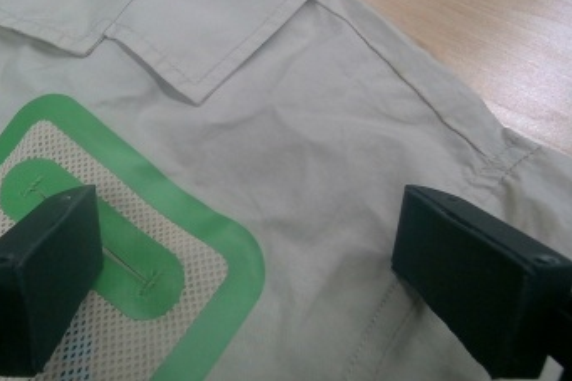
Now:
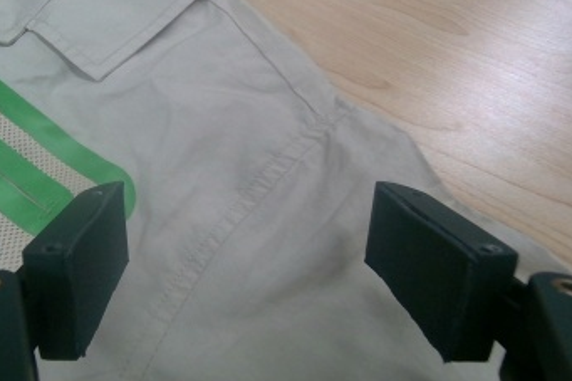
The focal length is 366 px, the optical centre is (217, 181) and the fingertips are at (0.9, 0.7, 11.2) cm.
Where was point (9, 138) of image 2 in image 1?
[92, 180]
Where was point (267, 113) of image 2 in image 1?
[418, 152]
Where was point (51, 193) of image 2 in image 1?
[151, 259]
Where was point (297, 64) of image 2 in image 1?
[447, 89]
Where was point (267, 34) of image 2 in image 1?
[403, 49]
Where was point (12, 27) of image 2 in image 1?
[87, 34]
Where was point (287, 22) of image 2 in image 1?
[412, 32]
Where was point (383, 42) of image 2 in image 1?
[541, 60]
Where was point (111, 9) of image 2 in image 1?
[207, 12]
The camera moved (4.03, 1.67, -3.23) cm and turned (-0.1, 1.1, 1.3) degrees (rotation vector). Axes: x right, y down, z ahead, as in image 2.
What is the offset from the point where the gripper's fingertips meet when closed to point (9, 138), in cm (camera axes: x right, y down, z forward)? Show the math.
Same point in image 1: (92, 180)
Lens distortion: small
Without the rotation = (92, 180) rotated by (0.1, -1.1, -1.3) degrees = (84, 182)
Disparity in x = 84 - 9 = 75 px
Pixels from centre = 84 - 217 = -133 px
Depth = (focal length × move right - pixels from centre × move ahead) / disparity = (366 × 4.03 - (-133) × (-3.23)) / 75 = (1474.98 - 429.59) / 75 = 1045.39 / 75 = 13.9 cm
Right of the camera = (x - centre x) × depth / focal length = (9 - 217) × 13.9 / 366 = -7.9 cm
Down from the camera = (y - centre y) × depth / focal length = (138 - 181) × 13.9 / 366 = -1.6 cm
Offset = (right, down, depth) - fingertips = (-7.9, -1.6, 13.9) - (0.9, 0.7, 11.2) = (-8.8, -2.3, 2.7) cm
Between the fingers? no
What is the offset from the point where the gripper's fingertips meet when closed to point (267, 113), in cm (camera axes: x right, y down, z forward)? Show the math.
Same point in image 1: (418, 152)
Lens distortion: small
Without the rotation = (418, 152) rotated by (0.1, -1.1, -1.3) degrees = (408, 147)
Disparity in x = 408 - 267 = 141 px
Pixels from centre = 408 - 217 = 191 px
Depth = (focal length × move right - pixels from centre × move ahead) / disparity = (366 × 4.03 - 191 × (-3.23)) / 141 = (1474.98 - (-616.93)) / 141 = 2091.91 / 141 = 14.8 cm
Right of the camera = (x - centre x) × depth / focal length = (267 - 217) × 14.8 / 366 = 2.0 cm
Down from the camera = (y - centre y) × depth / focal length = (113 - 181) × 14.8 / 366 = -2.7 cm
Offset = (right, down, depth) - fingertips = (2.0, -2.7, 14.8) - (0.9, 0.7, 11.2) = (1.1, -3.4, 3.6) cm
Between the fingers? no
